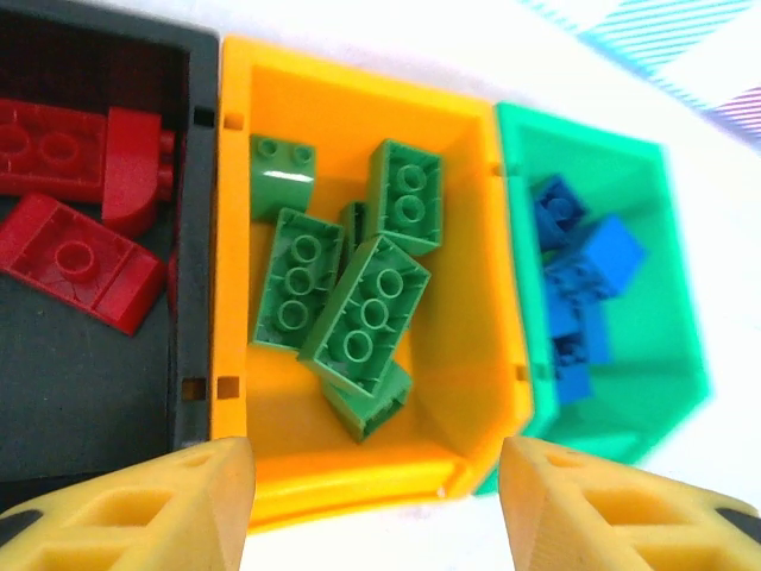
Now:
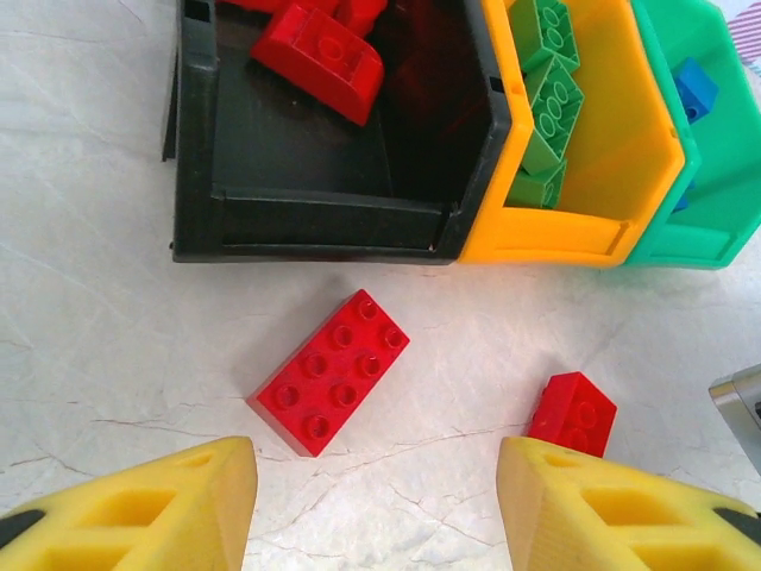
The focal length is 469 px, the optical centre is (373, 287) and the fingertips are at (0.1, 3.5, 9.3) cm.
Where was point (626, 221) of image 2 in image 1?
[463, 461]
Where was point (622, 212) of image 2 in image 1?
[464, 444]
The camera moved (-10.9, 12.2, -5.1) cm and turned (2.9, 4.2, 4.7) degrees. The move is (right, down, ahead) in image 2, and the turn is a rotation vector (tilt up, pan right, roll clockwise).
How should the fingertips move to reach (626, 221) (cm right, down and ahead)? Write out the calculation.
In image 1: (463, 461)
Lens distortion: small
With the camera's turn undone = (463, 461) rotated by (-2.9, -4.2, -4.7) degrees = (444, 479)
Shift in y = 479 − 221 = 258 px
Pixels from centre = 479 − 287 = 192 px
Depth = (focal length × move down − pixels from centre × move ahead) ÷ shift = (469 × 12.2 − 192 × (-5.1)) ÷ 258 = (5721.8 − (-979.2)) ÷ 258 = 6701 ÷ 258 = 26.0 cm
Right of the camera ≈ 14.2 cm
Down from the camera ≈ -3.7 cm
Offset = (right, down, depth) − fingertips = (14.2, -3.7, 26.0) − (0.1, 3.5, 9.3) = (14.1, -7.2, 16.7) cm
Between the fingers? no
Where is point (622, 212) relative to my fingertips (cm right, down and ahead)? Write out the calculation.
In image 1: (464, 444)
Lens distortion: small
With the camera's turn undone = (464, 444) rotated by (-2.9, -4.2, -4.7) degrees = (444, 462)
Shift in y = 462 − 212 = 250 px
Pixels from centre = 462 − 287 = 175 px
Depth = (focal length × move down − pixels from centre × move ahead) ÷ shift = (469 × 12.2 − 175 × (-5.1)) ÷ 250 = (5721.8 − (-892.5)) ÷ 250 = 6614.3 ÷ 250 = 26.5 cm
Right of the camera ≈ 14.3 cm
Down from the camera ≈ -4.3 cm
Offset = (right, down, depth) − fingertips = (14.3, -4.3, 26.5) − (0.1, 3.5, 9.3) = (14.2, -7.8, 17.2) cm
Between the fingers? no
